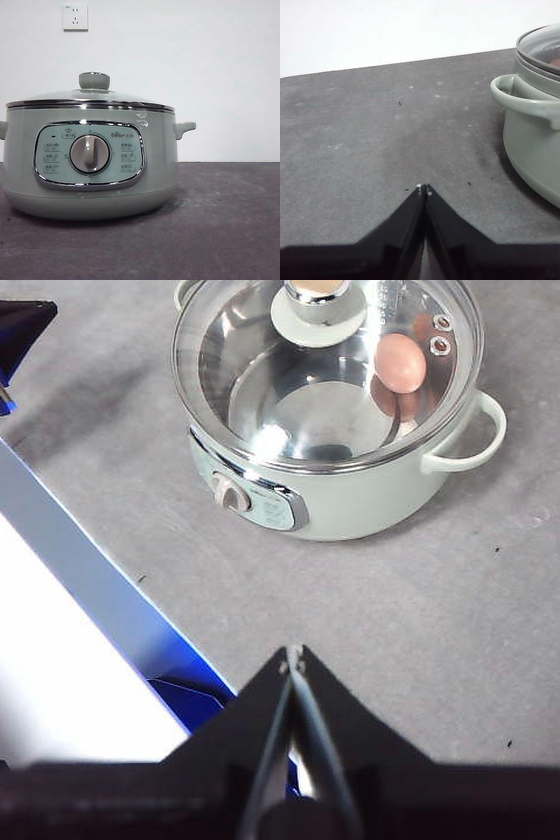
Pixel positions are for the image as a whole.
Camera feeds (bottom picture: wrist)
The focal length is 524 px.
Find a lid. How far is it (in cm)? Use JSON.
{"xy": [326, 368], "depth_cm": 52.6}
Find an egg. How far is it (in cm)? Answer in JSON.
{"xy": [401, 362], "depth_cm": 45.4}
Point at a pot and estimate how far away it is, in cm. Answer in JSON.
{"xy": [355, 495], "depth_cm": 39.5}
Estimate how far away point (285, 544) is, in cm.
49.9
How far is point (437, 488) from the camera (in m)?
0.46
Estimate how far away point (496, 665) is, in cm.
43.8
